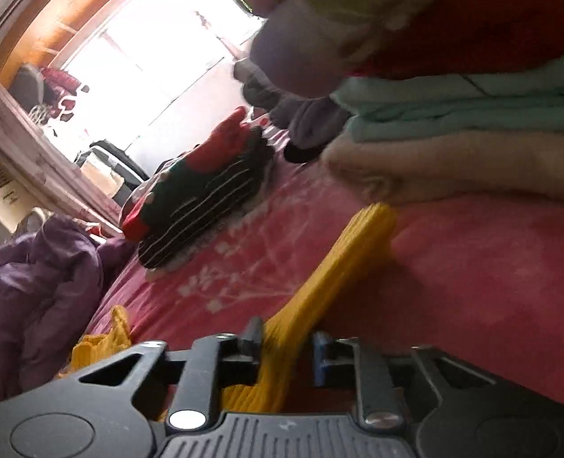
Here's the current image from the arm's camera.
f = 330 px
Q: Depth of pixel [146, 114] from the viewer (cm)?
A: 323.8 centimeters
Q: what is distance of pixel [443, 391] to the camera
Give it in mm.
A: 59 millimeters
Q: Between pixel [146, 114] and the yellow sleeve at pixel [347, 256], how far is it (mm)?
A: 3661 millimeters
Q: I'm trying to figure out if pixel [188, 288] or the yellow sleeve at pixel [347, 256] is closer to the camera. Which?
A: the yellow sleeve at pixel [347, 256]
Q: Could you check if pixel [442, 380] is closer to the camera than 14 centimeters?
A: yes
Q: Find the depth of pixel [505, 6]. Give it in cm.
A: 9.2 centimeters
